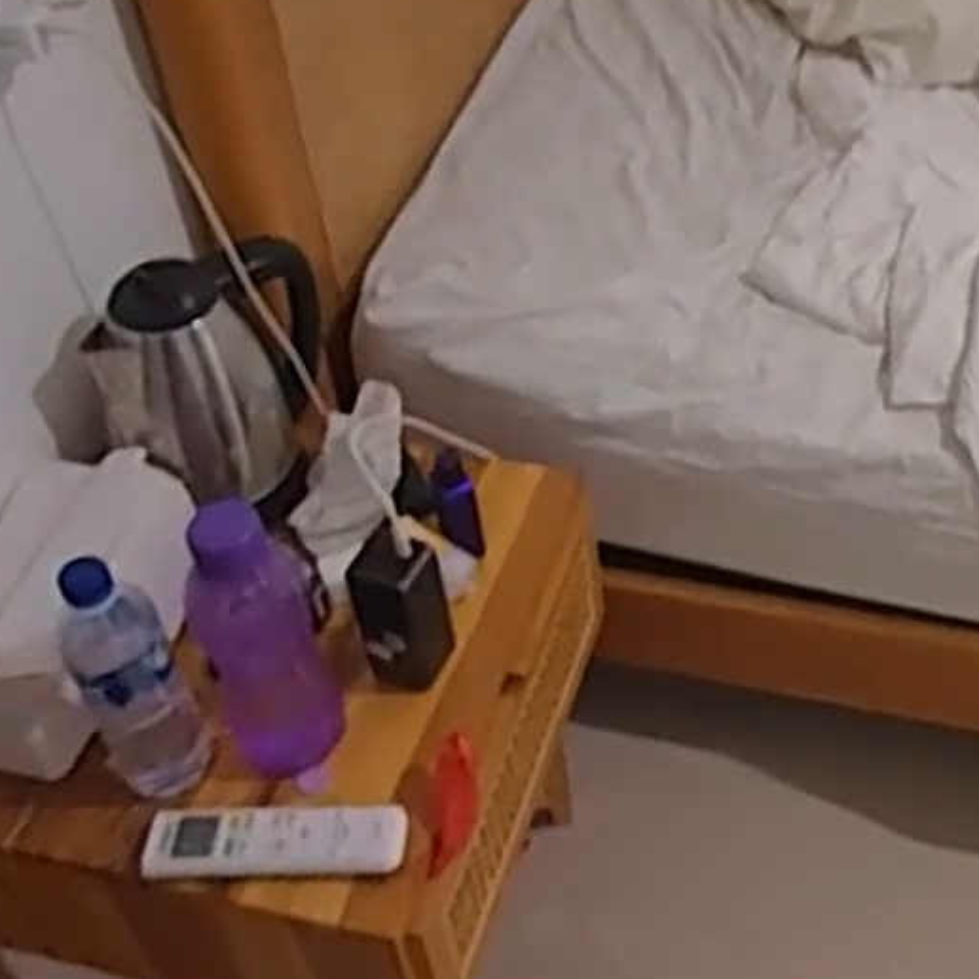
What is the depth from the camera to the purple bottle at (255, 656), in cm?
97.8
